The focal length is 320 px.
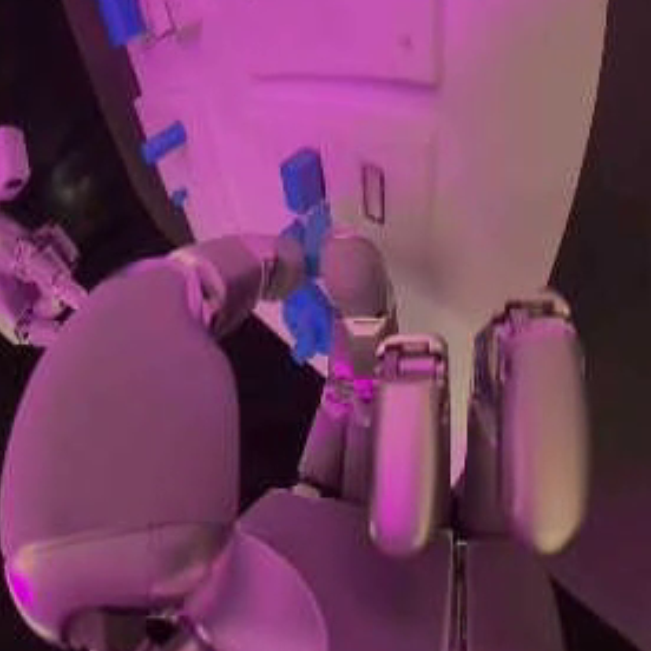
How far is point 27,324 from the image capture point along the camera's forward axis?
228mm

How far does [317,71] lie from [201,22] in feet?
0.328

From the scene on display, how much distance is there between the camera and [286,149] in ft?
0.572

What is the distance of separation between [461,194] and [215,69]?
0.163 metres

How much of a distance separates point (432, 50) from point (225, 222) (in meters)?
0.246

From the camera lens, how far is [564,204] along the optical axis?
9.3cm

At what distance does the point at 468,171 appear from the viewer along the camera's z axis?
0.113 metres

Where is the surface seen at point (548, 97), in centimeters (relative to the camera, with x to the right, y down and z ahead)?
(7.4, -5.7, 7.9)

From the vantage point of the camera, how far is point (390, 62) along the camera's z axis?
103 mm

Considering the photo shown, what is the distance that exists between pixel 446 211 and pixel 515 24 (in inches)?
2.61

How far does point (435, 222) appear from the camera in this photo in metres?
0.136

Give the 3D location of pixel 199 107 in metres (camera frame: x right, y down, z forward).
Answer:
(-0.095, -0.136, 0.212)

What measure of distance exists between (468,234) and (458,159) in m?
0.027

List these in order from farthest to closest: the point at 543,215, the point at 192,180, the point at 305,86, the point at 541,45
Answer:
the point at 192,180 → the point at 305,86 → the point at 543,215 → the point at 541,45

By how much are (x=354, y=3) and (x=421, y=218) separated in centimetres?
7.8

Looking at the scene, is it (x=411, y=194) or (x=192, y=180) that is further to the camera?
(x=192, y=180)

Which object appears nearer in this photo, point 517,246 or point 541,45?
point 541,45

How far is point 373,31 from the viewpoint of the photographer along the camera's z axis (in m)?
0.099

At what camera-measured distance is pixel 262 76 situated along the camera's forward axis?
5.98 inches

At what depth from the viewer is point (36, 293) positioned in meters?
0.237

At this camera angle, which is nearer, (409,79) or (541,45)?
(541,45)

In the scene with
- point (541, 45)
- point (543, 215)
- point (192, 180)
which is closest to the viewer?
point (541, 45)

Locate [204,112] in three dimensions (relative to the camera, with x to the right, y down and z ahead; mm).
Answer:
(-90, -132, 212)
